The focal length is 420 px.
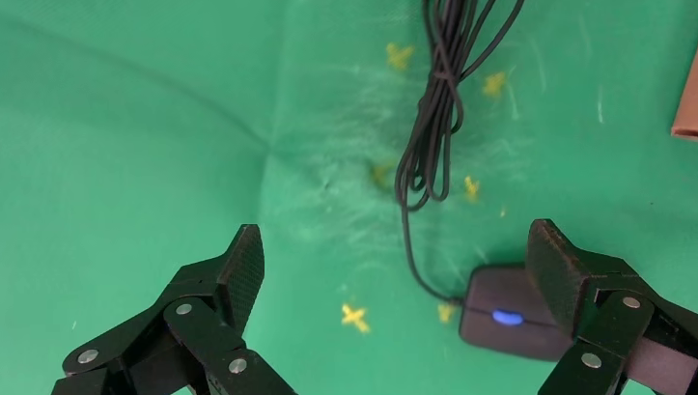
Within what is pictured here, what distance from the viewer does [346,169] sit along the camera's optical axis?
9.29 inches

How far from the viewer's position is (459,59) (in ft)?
0.726

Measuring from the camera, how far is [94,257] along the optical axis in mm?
225

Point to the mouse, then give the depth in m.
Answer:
(509, 314), 0.263 m

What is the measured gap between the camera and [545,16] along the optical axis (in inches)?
9.21

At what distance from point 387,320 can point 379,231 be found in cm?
6.0

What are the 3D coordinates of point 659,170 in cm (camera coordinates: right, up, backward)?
(20.5, 1.8, -26.7)

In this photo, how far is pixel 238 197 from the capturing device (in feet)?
0.755

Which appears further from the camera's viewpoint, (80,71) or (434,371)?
(434,371)

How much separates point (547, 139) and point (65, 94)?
25.9 cm

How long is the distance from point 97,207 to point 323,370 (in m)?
0.160

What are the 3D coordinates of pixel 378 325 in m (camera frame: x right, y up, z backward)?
(0.019, -0.081, -0.262)

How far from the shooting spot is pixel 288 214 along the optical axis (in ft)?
0.777

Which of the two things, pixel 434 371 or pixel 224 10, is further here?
pixel 434 371

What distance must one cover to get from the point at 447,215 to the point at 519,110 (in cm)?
7.5

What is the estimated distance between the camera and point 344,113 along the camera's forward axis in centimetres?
22.9

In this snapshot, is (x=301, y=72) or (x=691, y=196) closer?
(x=301, y=72)

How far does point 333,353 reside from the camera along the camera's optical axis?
0.262 metres
